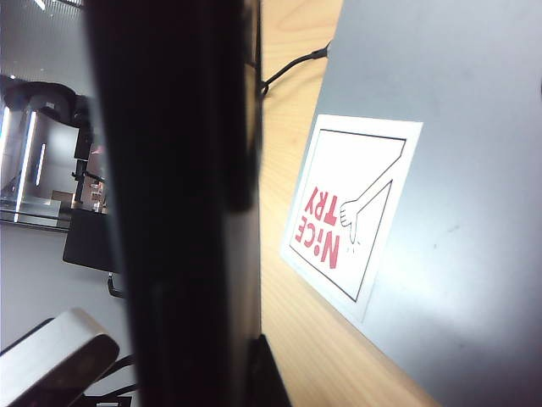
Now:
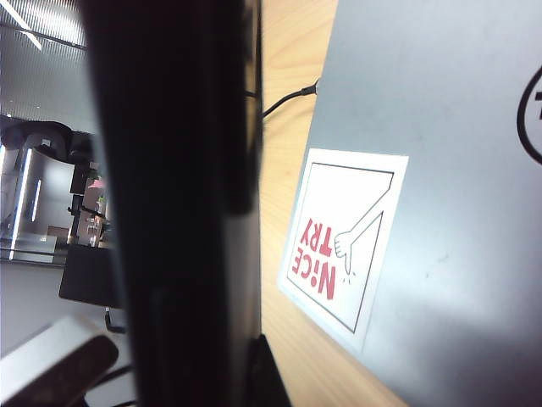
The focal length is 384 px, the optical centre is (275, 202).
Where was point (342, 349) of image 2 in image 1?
[342, 318]
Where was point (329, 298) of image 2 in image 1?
[332, 267]
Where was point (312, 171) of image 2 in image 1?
[319, 138]
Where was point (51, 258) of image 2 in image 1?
[55, 222]
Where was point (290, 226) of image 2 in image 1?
[295, 195]
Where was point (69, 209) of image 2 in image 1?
[73, 174]
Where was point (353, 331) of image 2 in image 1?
[355, 301]
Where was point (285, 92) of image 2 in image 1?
[295, 56]
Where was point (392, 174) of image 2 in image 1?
[404, 141]
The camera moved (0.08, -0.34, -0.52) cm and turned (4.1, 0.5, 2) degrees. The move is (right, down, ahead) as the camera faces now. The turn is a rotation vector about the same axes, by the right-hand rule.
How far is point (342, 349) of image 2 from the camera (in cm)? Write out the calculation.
Match in image 1: (342, 318)
Lens distortion: small
With the camera's turn undone = (342, 318) rotated by (-4.1, -0.5, -2) degrees = (345, 346)
Parallax in x = 345 - 342 = 3 px, too small to triangulate
Depth by eye: about 22.0 cm
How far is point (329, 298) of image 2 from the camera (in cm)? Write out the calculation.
Match in image 1: (332, 267)
Lens distortion: small
With the camera's turn undone = (332, 267) rotated by (-4.1, -0.5, -2) degrees = (332, 294)
Parallax in y = 294 - 298 = -4 px, too small to triangulate
Depth by eye: about 20.3 cm
